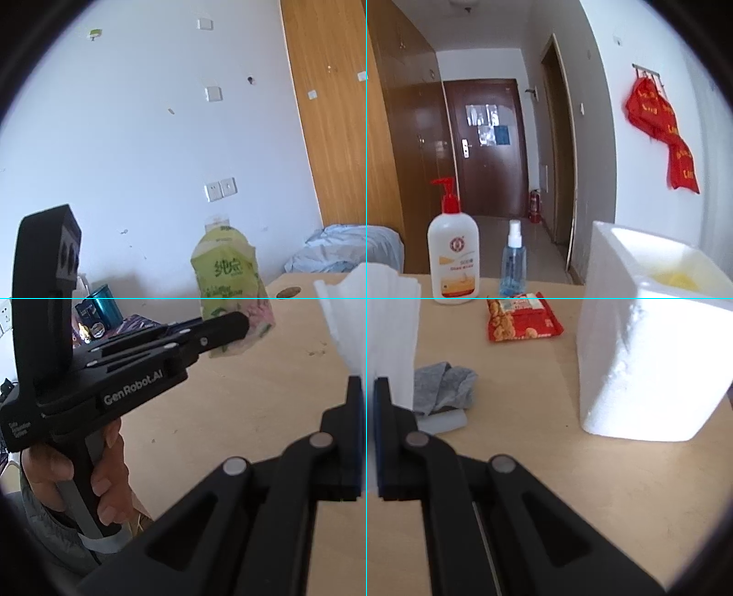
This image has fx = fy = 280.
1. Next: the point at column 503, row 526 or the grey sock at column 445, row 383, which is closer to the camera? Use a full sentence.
Of the point at column 503, row 526 and the grey sock at column 445, row 383, the lower depth value goes to the point at column 503, row 526.
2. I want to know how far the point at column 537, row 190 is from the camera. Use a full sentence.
The camera sees the point at column 537, row 190 at a depth of 304 centimetres.
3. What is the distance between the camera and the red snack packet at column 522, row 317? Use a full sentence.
From the look of it, the red snack packet at column 522, row 317 is 34 centimetres from the camera.
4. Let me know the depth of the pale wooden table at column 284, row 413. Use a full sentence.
Looking through the camera, the pale wooden table at column 284, row 413 is about 31 centimetres away.
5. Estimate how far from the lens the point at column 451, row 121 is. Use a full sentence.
The point at column 451, row 121 lies at roughly 307 centimetres from the camera.
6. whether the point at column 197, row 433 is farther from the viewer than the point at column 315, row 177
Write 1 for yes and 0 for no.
0
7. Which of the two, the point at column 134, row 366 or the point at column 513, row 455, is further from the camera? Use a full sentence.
Of the point at column 134, row 366 and the point at column 513, row 455, the one farther from the camera is the point at column 513, row 455.
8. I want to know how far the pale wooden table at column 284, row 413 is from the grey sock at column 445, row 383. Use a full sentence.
A string stretched from the pale wooden table at column 284, row 413 to the grey sock at column 445, row 383 would measure 19 centimetres.
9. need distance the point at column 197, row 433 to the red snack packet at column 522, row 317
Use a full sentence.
The straight-line distance between the point at column 197, row 433 and the red snack packet at column 522, row 317 is 46 centimetres.
